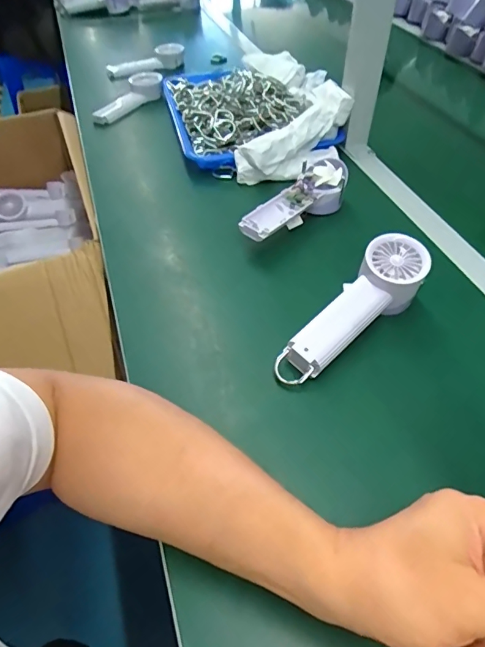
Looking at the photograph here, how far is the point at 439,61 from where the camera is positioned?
42.84 inches

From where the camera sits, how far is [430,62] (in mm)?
1121

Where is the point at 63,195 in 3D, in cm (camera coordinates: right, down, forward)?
(-37.2, -26.6, 92.6)

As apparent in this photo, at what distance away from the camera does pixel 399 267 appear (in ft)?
1.467

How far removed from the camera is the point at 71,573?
101.5 cm

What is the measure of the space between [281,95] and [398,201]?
0.285 meters

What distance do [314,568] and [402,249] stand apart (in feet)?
1.059

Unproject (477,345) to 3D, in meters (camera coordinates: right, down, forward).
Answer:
(0.260, 0.024, 0.492)

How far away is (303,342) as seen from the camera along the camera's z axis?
420 millimetres

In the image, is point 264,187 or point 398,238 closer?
point 398,238

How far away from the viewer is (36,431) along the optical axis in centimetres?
29.0

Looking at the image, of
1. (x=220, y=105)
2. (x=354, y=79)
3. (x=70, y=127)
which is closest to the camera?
(x=354, y=79)

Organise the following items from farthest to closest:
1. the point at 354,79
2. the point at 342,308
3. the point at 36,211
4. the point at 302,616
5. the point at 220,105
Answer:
the point at 36,211, the point at 220,105, the point at 354,79, the point at 342,308, the point at 302,616

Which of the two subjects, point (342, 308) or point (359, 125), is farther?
point (359, 125)

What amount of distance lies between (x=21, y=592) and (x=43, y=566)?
60mm

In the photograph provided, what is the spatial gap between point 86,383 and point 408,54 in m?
1.307

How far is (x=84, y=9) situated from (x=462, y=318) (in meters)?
1.282

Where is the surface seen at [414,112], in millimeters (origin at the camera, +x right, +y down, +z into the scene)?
(394, -482, 1019)

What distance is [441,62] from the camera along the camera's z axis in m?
1.081

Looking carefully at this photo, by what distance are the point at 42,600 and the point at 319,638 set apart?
3.069ft

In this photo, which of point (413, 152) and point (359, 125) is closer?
point (359, 125)

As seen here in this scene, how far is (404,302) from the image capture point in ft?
1.497

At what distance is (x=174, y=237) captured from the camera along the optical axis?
0.594 meters
